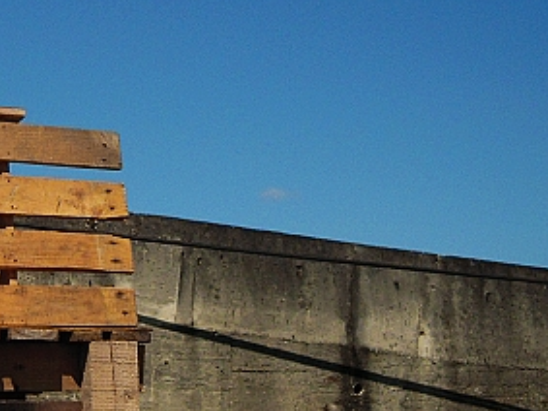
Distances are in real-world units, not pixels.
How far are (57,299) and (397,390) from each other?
4.26 m

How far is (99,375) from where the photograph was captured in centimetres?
420

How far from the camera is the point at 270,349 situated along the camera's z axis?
8.20m

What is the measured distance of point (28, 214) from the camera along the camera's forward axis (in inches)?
193

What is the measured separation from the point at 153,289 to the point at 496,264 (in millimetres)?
2543

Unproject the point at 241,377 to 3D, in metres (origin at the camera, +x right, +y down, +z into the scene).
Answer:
(-0.18, 0.96, 8.01)

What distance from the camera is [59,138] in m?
4.99

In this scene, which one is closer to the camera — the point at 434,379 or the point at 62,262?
the point at 62,262

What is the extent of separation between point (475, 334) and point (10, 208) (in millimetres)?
4899

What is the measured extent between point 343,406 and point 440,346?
34.7 inches

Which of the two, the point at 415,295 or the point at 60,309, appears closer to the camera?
the point at 60,309

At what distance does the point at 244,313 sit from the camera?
8146mm

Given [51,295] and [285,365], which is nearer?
[51,295]

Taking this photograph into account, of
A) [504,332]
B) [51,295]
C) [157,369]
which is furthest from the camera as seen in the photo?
[504,332]

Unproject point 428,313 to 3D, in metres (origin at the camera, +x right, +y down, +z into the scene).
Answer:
(0.96, 0.67, 8.98)

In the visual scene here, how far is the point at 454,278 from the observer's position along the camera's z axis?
9110 mm

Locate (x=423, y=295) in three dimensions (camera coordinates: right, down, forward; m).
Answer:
(0.92, 0.56, 8.98)

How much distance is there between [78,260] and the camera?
16.0 ft

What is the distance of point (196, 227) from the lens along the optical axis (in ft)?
26.3

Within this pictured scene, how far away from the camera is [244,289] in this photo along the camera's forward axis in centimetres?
817

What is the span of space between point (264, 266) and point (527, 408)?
218cm

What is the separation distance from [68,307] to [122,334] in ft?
2.09

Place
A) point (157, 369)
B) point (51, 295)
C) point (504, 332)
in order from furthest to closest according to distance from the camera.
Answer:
point (504, 332) > point (157, 369) > point (51, 295)
